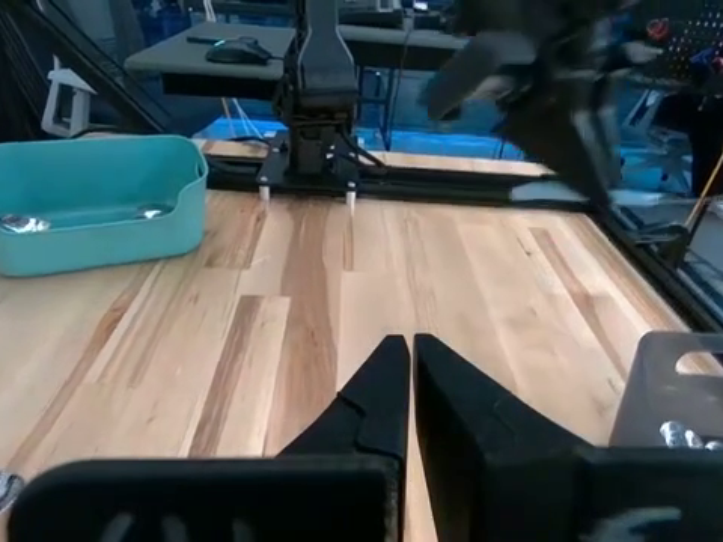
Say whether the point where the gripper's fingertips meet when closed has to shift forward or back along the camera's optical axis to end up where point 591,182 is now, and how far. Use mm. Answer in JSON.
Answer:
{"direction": "forward", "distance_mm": 183}

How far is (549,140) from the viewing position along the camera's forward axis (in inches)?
11.00

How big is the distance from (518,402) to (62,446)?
1.026ft

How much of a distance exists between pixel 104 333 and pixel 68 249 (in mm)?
97

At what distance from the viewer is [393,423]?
0.216 ft

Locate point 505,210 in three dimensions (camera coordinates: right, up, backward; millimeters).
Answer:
(186, 79, -631)

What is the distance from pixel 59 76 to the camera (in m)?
1.64

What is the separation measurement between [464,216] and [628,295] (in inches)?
8.24

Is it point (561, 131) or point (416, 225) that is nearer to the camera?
point (561, 131)

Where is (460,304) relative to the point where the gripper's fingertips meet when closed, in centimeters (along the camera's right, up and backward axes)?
(7.9, -1.3, -34.0)

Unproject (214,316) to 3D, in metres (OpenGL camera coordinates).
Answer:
(-0.122, -0.038, -0.407)

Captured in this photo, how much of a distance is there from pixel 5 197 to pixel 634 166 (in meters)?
3.53

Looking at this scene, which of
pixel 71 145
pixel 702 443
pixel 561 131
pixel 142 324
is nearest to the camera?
pixel 561 131

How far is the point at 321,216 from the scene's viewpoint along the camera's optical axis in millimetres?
579

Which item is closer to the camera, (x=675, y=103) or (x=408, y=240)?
(x=408, y=240)

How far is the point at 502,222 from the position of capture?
60.0 centimetres

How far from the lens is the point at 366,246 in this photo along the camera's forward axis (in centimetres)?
52.8

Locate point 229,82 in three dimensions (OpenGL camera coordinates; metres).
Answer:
(-0.251, 0.359, -0.928)

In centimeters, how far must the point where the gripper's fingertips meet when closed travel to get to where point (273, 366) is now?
27.1

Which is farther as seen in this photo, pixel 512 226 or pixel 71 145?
pixel 512 226

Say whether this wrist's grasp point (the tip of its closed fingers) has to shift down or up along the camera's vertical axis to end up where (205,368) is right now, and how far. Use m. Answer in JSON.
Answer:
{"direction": "down", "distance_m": 0.052}

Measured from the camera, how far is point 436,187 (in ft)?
2.12

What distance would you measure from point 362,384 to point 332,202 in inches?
21.54

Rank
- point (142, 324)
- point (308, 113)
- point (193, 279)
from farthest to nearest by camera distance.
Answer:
point (308, 113)
point (193, 279)
point (142, 324)

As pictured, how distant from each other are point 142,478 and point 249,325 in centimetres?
37.5

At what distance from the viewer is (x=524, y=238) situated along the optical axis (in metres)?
0.57

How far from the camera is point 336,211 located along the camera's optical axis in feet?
1.94
